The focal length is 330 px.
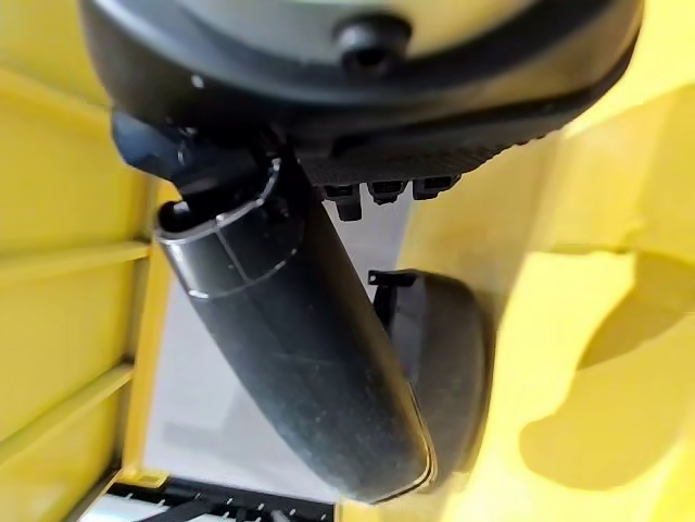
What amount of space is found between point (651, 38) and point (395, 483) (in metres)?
0.204

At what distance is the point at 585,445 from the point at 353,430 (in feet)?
0.375

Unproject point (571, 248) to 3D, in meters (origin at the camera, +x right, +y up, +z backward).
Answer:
(0.106, 0.011, -0.155)

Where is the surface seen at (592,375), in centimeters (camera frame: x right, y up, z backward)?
(9.8, -4.2, -13.1)

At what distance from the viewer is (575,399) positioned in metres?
0.135

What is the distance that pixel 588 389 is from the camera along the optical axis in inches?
5.16

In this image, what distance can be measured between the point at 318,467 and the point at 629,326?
0.124 metres

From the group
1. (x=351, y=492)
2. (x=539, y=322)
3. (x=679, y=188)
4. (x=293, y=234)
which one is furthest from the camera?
(x=539, y=322)

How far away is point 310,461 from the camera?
0.240 feet

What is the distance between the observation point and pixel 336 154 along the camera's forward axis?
6.1 centimetres

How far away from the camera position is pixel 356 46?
0.040 m

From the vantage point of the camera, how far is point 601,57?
1.88 inches

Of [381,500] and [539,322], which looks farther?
[539,322]

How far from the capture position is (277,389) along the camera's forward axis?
62mm

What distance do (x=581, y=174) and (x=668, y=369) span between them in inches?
3.83

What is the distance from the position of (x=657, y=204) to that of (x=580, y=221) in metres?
0.033

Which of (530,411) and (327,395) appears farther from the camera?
(530,411)

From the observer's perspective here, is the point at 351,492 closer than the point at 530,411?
Yes

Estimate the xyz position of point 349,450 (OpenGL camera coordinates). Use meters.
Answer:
(0.000, -0.039, -0.070)

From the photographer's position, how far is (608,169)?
14.6cm

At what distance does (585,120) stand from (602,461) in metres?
0.157

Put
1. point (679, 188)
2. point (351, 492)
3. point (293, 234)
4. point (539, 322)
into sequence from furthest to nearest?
point (539, 322) → point (679, 188) → point (351, 492) → point (293, 234)

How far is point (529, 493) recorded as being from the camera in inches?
5.72
